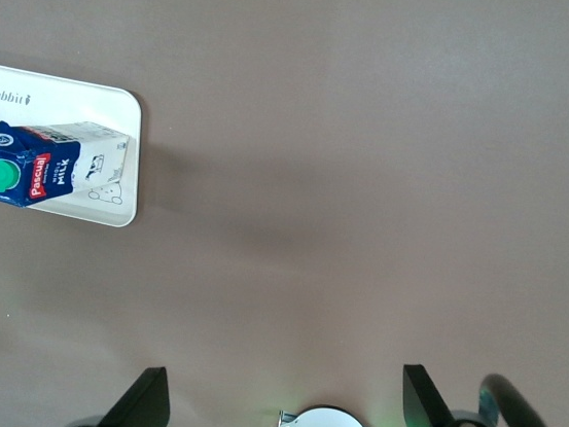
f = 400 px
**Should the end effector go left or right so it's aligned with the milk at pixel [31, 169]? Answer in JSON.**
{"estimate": "left"}

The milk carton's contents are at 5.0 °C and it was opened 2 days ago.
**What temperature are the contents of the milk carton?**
The contents of the milk carton are at 5.0 °C.

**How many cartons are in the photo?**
One carton

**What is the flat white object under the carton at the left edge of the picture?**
It is a white tray with rounded corners.

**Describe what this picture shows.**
A blue and white carton with a green cap lies on a white tray at the left of a plain greyish-brown surface, with dark gripper parts and a partly visible white round object along the bottom edge.

